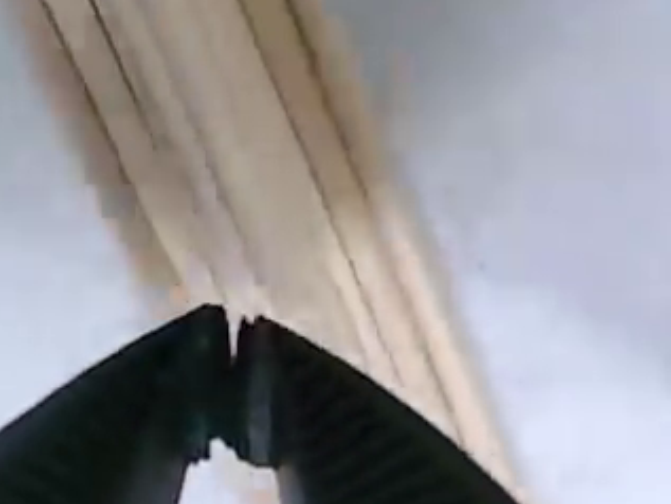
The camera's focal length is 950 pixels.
The surface at 346,378 lies at roughly 121 mm from the camera.
The surface at 123,447 is at a depth of 105 mm.
The photo places the surface at 216,428 at a depth of 129 mm.
